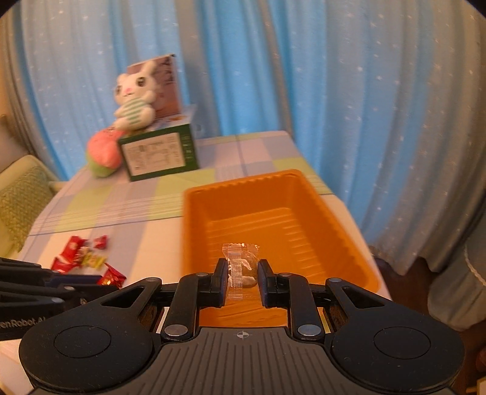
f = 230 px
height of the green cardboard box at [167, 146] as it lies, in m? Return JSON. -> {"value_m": 0.125}
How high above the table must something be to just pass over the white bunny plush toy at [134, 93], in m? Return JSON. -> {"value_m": 0.270}
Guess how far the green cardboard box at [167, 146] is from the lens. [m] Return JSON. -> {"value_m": 0.525}
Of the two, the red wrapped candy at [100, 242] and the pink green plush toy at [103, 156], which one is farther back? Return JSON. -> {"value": "pink green plush toy"}
